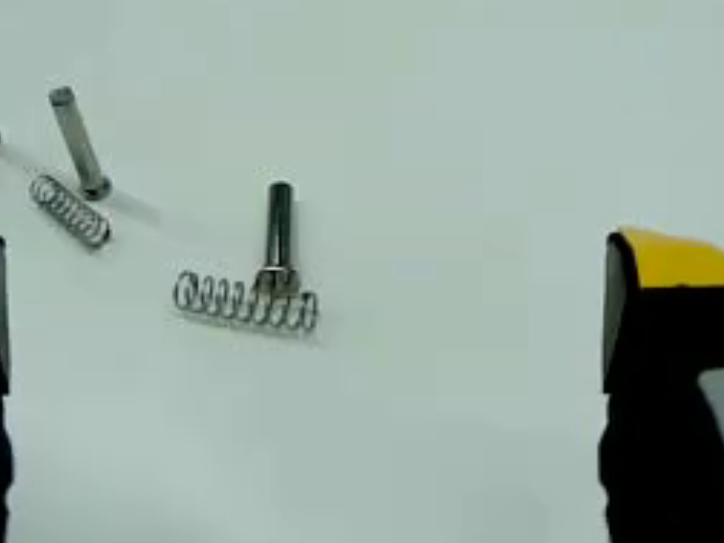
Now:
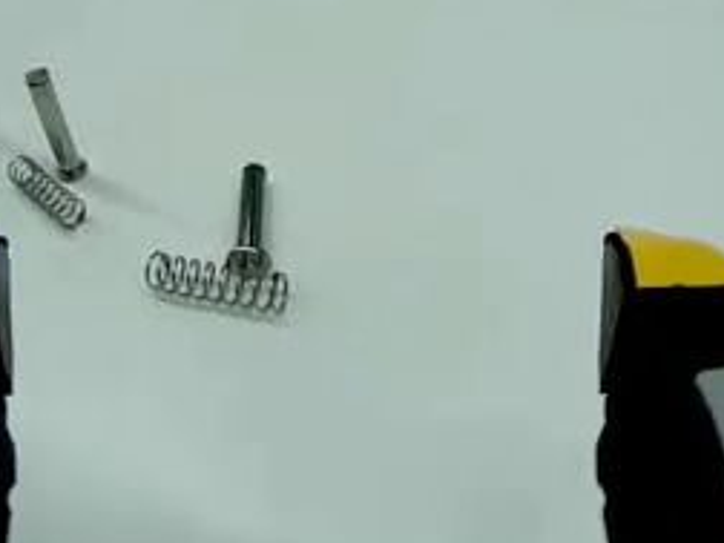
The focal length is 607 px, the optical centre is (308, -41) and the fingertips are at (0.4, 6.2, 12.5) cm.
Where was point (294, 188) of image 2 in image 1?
[321, 205]
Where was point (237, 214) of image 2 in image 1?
[265, 232]
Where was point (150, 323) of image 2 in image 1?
[178, 342]
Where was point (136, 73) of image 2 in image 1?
[158, 89]
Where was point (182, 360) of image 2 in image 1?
[211, 379]
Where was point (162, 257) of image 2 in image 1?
[190, 277]
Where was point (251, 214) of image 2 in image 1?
[279, 232]
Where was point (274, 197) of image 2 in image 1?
[302, 214]
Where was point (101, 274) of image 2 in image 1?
[127, 292]
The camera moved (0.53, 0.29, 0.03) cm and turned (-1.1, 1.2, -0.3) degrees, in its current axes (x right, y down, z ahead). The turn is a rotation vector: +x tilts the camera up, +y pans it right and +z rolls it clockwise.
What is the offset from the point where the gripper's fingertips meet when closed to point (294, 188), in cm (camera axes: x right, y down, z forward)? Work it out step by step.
Match in image 1: (321, 205)
Lens distortion: too large to triangulate
Depth by eye ~ 25.3 cm
Right of the camera ~ -0.6 cm
Down from the camera ~ 10.0 cm
Offset = (right, down, depth) - fingertips = (-0.6, 10.0, 25.3) - (0.4, 6.2, 12.5) = (-1.0, 3.8, 12.8) cm
Would closing now pinch that exact spot? no
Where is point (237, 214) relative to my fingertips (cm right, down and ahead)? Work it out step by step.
Match in image 1: (265, 232)
Lens distortion: too large to triangulate
Depth by eye ~ 24.1 cm
Right of the camera ~ -3.1 cm
Down from the camera ~ 10.8 cm
Offset = (right, down, depth) - fingertips = (-3.1, 10.8, 24.1) - (0.4, 6.2, 12.5) = (-3.5, 4.6, 11.6) cm
Would closing now pinch that exact spot? no
